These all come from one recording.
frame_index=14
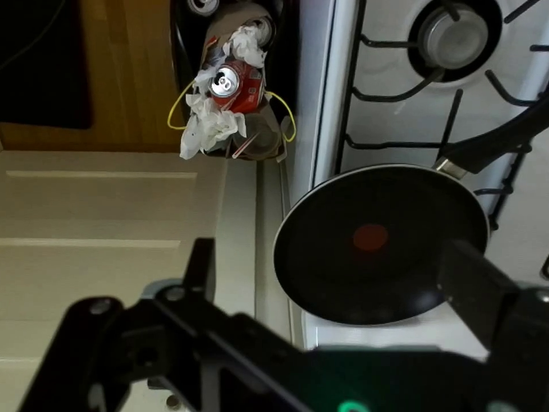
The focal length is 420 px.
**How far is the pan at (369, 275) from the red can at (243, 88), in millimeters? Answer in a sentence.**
The actual distance between the pan at (369, 275) and the red can at (243, 88) is close to 379 millimetres.

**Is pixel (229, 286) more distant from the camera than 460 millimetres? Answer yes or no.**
Yes

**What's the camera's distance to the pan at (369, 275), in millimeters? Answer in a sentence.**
In camera coordinates, the pan at (369, 275) has a depth of 619 millimetres.

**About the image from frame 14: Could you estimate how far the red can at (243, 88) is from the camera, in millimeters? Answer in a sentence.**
Relative to the camera, the red can at (243, 88) sits at a depth of 732 millimetres.

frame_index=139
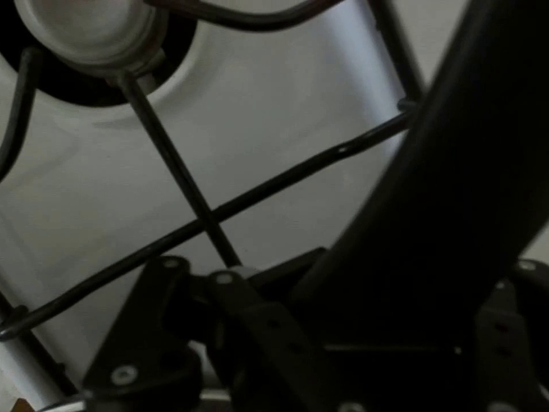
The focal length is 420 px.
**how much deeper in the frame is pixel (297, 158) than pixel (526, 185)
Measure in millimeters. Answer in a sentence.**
Relative to the camera, pixel (297, 158) is deeper than pixel (526, 185) by 155 millimetres.

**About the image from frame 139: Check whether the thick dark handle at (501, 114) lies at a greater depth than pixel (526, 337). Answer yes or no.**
No

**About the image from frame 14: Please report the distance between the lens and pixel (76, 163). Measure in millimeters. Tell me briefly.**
The range from the camera to pixel (76, 163) is 1523 millimetres.

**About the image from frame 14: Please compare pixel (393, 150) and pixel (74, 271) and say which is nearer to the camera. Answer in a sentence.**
Between pixel (393, 150) and pixel (74, 271), the lens is nearest to pixel (393, 150).

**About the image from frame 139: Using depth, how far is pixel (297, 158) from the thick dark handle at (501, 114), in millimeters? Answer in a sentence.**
The thick dark handle at (501, 114) lies at a distance from pixel (297, 158) of about 164 millimetres.

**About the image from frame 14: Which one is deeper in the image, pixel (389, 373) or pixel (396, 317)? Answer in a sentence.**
Looking at pixel (396, 317) and pixel (389, 373), the one further back is pixel (396, 317).

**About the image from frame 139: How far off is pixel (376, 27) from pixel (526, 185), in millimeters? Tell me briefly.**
The distance from pixel (526, 185) to pixel (376, 27) is 152 millimetres.

